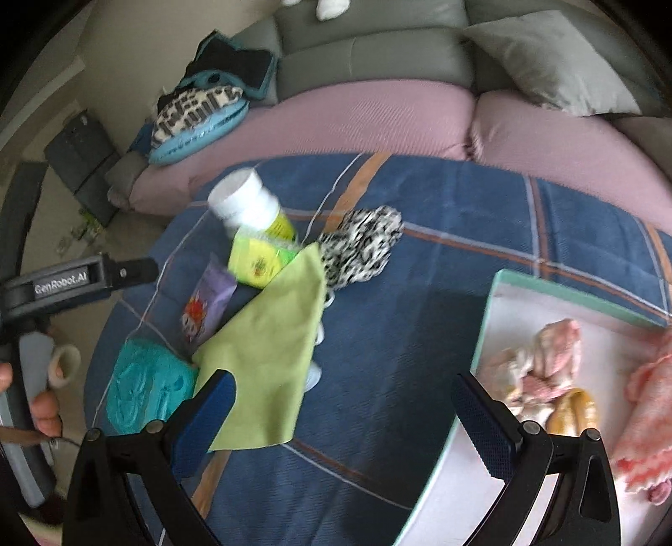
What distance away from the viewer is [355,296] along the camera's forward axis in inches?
8.38

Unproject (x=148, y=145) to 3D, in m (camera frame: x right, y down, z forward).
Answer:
(-0.962, -0.753, 0.853)

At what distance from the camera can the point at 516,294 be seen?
159 mm

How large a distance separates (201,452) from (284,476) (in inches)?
4.40

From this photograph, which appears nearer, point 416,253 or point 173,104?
point 416,253

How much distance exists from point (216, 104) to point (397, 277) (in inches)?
37.57

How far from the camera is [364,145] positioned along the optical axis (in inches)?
14.65

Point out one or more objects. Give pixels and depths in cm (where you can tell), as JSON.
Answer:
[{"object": "tray", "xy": [483, 336]}, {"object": "lime-green cloth", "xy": [269, 357], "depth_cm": 16.2}]

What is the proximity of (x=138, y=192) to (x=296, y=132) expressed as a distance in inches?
38.87

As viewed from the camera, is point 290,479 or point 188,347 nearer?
point 290,479

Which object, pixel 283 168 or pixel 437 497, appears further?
pixel 283 168

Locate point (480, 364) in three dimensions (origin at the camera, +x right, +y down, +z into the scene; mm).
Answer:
(94, 46, 151)

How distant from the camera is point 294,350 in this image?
0.163 metres

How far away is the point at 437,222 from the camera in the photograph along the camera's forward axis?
228mm

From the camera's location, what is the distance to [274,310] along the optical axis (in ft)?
0.647

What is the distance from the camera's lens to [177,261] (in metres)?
0.312

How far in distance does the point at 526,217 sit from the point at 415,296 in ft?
0.501

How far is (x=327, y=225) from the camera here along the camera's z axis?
264 mm
